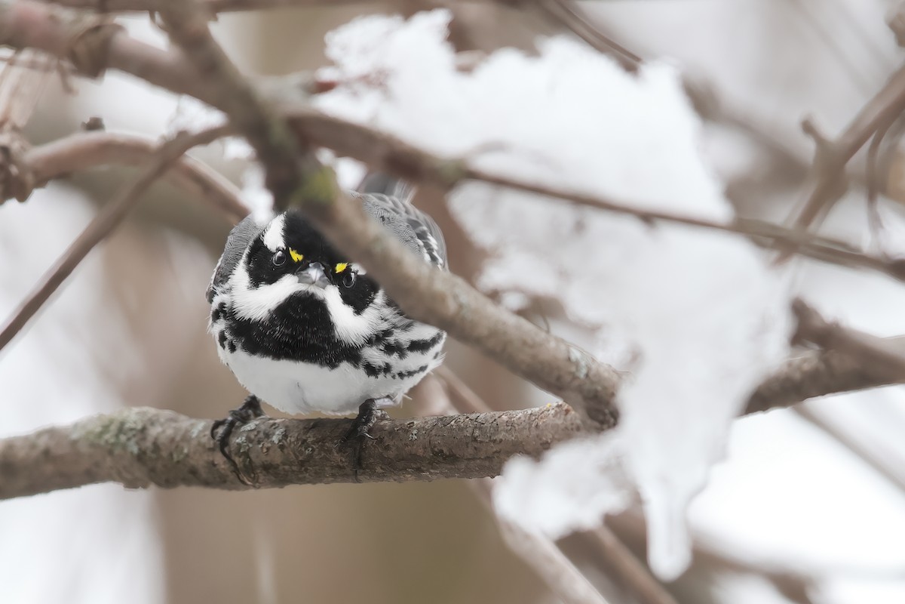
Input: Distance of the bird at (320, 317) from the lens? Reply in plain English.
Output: It's 11.4 inches away.
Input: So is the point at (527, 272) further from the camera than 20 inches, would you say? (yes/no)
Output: No.
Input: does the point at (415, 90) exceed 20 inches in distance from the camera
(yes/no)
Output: No.
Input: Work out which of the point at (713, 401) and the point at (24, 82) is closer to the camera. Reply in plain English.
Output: The point at (713, 401), it seems.
